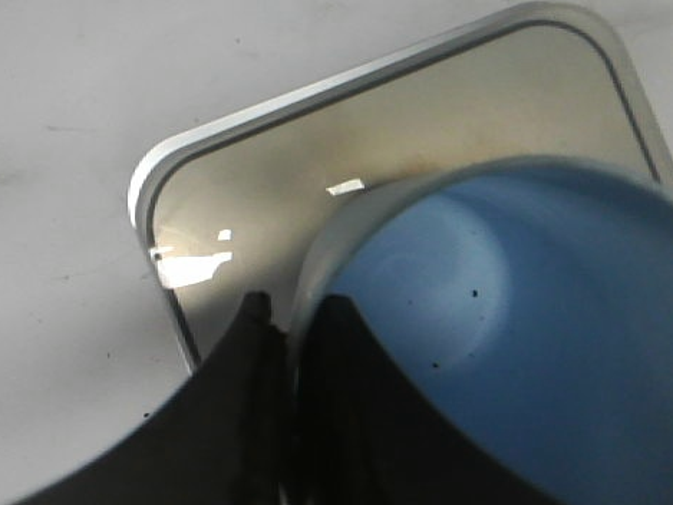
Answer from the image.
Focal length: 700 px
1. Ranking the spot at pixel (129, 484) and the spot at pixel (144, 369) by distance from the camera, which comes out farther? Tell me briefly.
I think the spot at pixel (144, 369).
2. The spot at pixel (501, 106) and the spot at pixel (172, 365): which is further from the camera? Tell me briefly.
I'd go with the spot at pixel (172, 365).
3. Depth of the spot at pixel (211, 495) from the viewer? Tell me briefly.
Roughly 0.065 m from the viewpoint.
